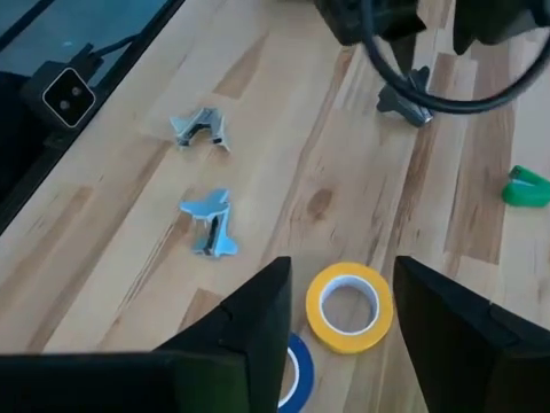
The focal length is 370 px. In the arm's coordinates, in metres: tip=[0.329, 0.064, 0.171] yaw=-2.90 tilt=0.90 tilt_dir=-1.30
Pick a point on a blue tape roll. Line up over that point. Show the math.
Blue tape roll: pixel (301, 383)
Spot straight below the gripper: (336, 363)
Offset right in the image ~ -0.023 m
Offset up in the image ~ -0.016 m
Image right, in the arm's axes = (cos(yaw), sin(yaw)) = (cos(-2.90), sin(-2.90)) = (-0.971, -0.239)
Image up, in the arm's axes = (-sin(yaw), cos(yaw)) = (0.239, -0.971)
Move = offset right * image right + offset up * image up = -0.023 * (-0.971, -0.239) + (-0.016) * (0.239, -0.971) = (0.019, 0.021) m
Target = tip + move = (0.329, 0.064) + (0.019, 0.021) = (0.348, 0.085) m
Length of the move = sqrt(0.019**2 + 0.021**2) = 0.028 m
Already lined up (within 0.02 m)? 0.028 >= 0.02, so no
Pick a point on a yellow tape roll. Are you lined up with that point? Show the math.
Yellow tape roll: pixel (347, 274)
Spot straight below the gripper: (336, 363)
Offset right in the image ~ 0.009 m
Offset up in the image ~ 0.057 m
Image right, in the arm's axes = (cos(yaw), sin(yaw)) = (cos(-2.90), sin(-2.90)) = (-0.971, -0.239)
Image up, in the arm's axes = (-sin(yaw), cos(yaw)) = (0.239, -0.971)
Move = offset right * image right + offset up * image up = 0.009 * (-0.971, -0.239) + 0.057 * (0.239, -0.971) = (0.005, -0.057) m
Target = tip + move = (0.329, 0.064) + (0.005, -0.057) = (0.334, 0.007) m
Length of the move = sqrt(0.005**2 + (-0.057)**2) = 0.057 m
Lined up (within 0.02 m)? 0.057 >= 0.02, so no
